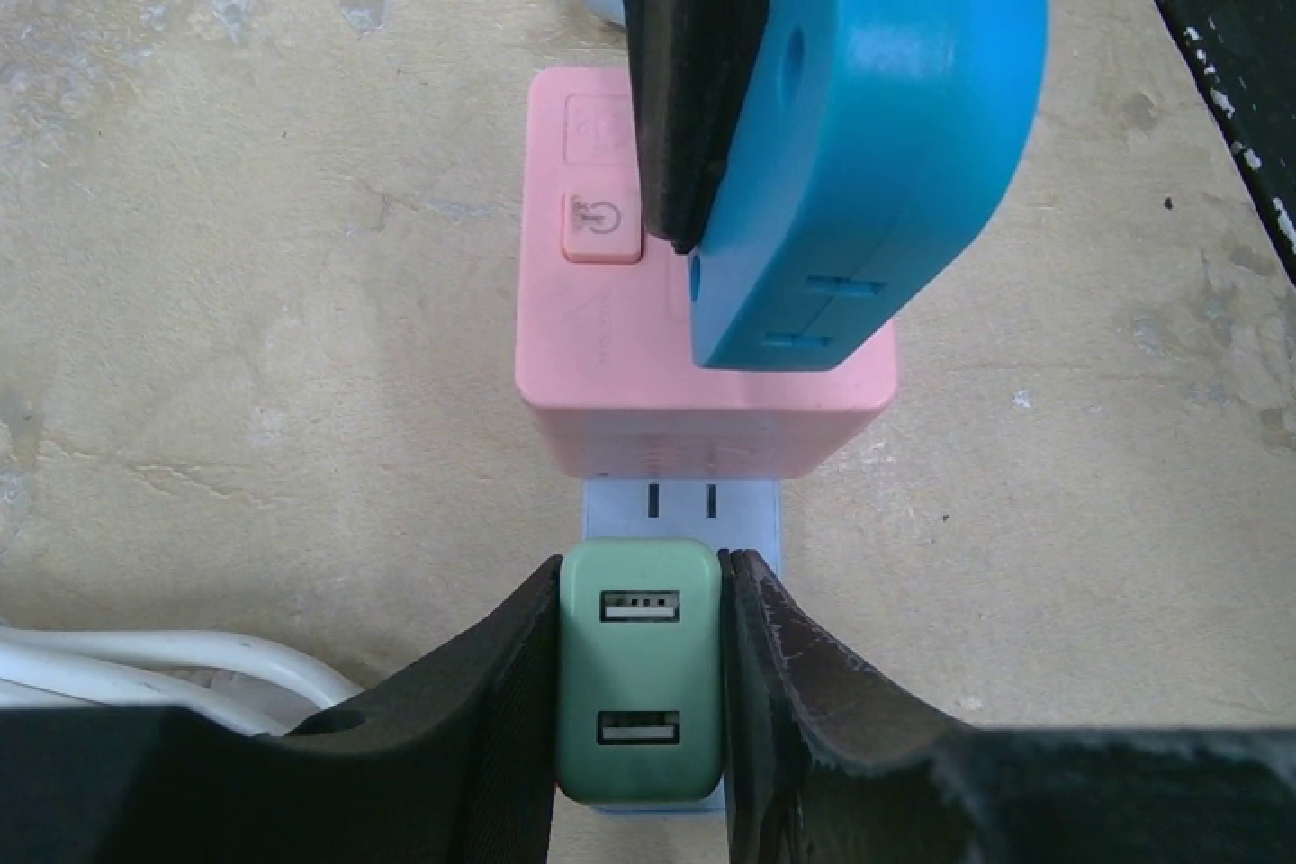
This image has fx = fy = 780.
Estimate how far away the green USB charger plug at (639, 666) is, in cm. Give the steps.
True size ≈ 3.9 cm
Edges: (639, 539), (639, 803)
Apparent size = 803 − 539 = 264 px
Distance from the camera = focal length × true size ÷ apparent size = 780 × 3.9 ÷ 264 = 11.5 cm
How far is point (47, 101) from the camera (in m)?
0.211
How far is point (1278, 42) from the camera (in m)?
0.248
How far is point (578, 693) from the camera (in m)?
0.116
